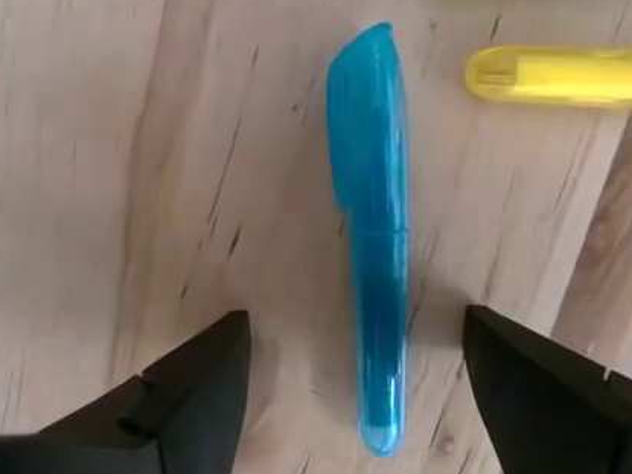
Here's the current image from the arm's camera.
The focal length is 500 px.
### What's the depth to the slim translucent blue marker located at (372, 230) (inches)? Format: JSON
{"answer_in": 3.6}

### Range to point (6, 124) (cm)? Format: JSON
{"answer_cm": 9.0}

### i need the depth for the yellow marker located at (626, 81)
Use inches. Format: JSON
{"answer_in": 3.4}

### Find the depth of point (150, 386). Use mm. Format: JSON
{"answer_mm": 71}

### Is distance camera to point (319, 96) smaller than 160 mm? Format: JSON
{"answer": true}

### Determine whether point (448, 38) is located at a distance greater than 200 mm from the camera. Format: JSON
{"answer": false}

